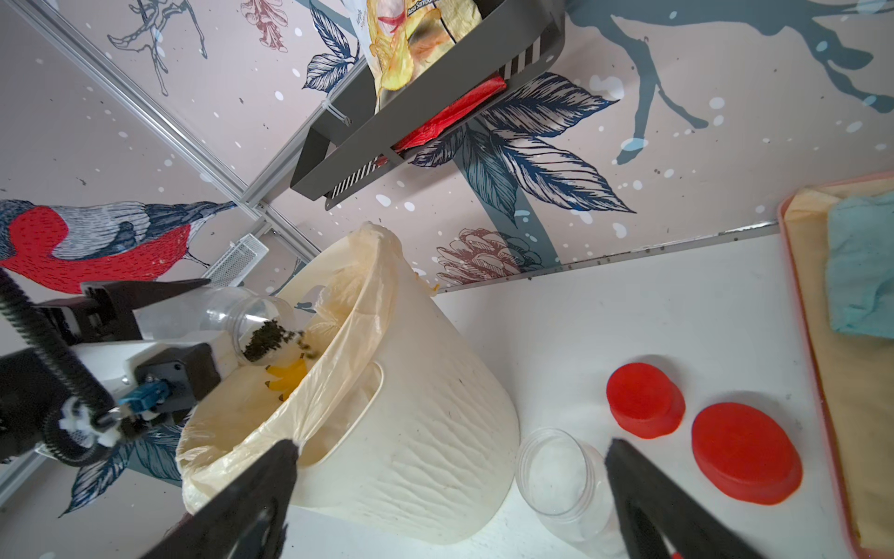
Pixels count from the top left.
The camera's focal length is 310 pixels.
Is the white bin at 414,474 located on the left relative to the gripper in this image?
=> Yes
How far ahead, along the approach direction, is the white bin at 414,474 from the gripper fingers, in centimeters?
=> 12.0
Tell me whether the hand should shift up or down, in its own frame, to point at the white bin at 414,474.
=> down
